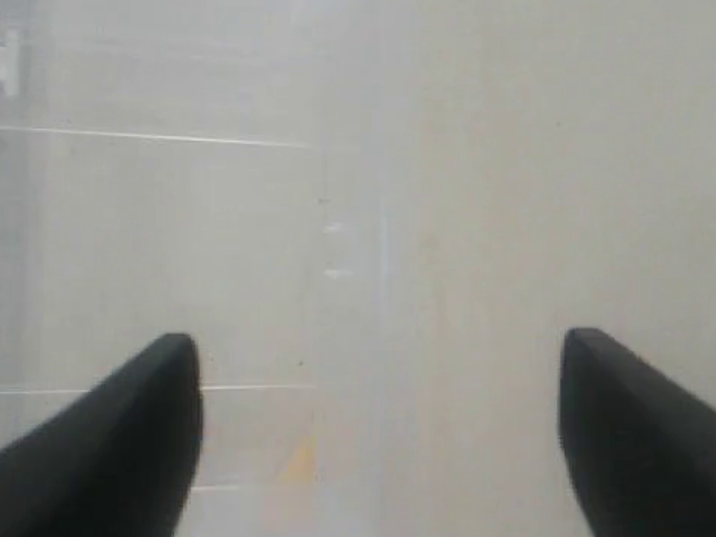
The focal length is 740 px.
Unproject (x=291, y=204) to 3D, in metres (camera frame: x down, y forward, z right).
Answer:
(-0.029, 0.344, -0.031)

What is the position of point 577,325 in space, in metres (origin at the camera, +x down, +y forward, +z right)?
(0.026, 0.333, 0.098)

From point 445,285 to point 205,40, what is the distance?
16.2cm

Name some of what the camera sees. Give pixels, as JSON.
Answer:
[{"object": "clear drawer", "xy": [129, 218]}]

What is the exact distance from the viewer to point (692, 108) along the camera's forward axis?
0.341m

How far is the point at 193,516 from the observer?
33.1cm

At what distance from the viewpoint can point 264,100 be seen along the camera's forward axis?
349 mm

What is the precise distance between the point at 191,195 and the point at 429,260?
11.4 cm

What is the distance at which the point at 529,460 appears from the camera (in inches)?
12.87

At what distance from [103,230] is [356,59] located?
141 mm

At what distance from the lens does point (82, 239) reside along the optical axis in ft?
1.133

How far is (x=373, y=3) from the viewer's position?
0.352m

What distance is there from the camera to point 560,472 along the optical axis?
1.068 feet

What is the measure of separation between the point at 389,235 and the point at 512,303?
0.064 meters

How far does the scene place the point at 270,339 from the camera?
0.338 m
